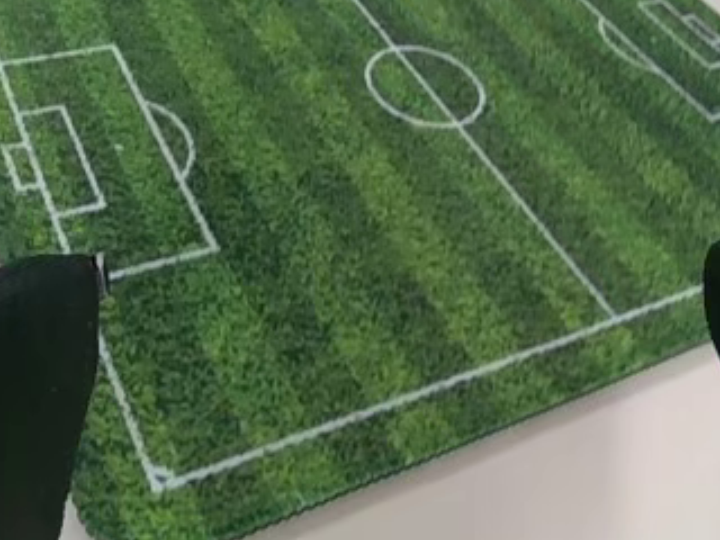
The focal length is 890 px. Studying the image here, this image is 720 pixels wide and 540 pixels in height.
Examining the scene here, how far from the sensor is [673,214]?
0.225 m

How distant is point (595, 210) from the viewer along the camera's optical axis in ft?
0.729

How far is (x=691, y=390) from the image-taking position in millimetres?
187

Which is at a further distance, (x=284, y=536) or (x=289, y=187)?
(x=289, y=187)

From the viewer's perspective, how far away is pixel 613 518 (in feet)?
0.540

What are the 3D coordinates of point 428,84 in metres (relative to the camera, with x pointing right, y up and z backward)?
(0.019, 0.053, -0.249)

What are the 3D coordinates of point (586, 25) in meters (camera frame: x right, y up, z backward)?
(0.073, 0.079, -0.280)

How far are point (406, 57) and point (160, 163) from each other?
0.083m

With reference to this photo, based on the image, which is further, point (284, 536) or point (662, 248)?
point (662, 248)

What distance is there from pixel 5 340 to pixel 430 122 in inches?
6.81

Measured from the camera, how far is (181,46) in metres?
0.244

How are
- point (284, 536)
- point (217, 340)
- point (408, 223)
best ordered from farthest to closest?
1. point (408, 223)
2. point (217, 340)
3. point (284, 536)

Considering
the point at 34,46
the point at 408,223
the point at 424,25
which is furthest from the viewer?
the point at 424,25

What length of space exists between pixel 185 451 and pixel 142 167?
7.7 cm

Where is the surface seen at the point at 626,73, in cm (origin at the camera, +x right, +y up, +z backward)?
(8.1, 6.0, -26.6)

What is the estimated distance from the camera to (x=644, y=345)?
194 millimetres

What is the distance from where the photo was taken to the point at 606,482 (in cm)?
17.0

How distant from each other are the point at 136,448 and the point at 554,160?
0.131 meters

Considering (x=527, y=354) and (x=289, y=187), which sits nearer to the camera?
(x=527, y=354)

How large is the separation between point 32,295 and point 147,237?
0.113m

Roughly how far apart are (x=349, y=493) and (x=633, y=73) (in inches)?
6.58

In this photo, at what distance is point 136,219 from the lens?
0.200 meters

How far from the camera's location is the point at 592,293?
0.203 meters
